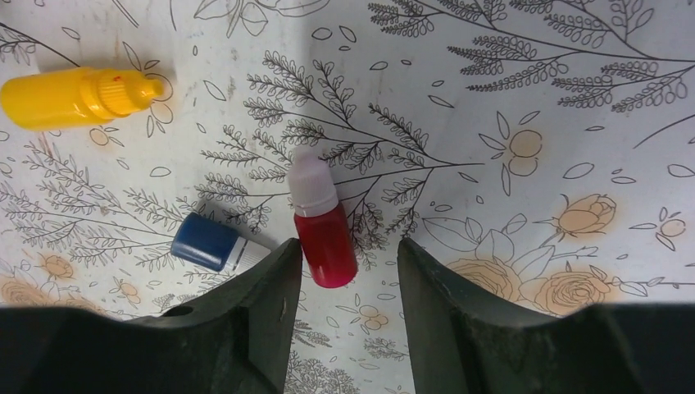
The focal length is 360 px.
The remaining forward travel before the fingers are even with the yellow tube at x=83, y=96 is 26 mm.
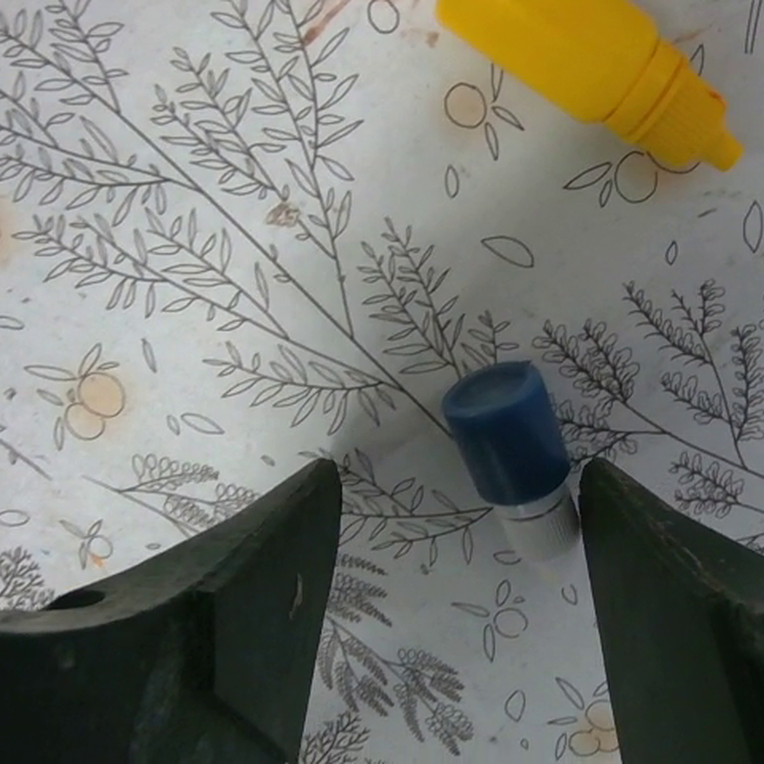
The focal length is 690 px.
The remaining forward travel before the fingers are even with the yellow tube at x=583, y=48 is 36 mm.
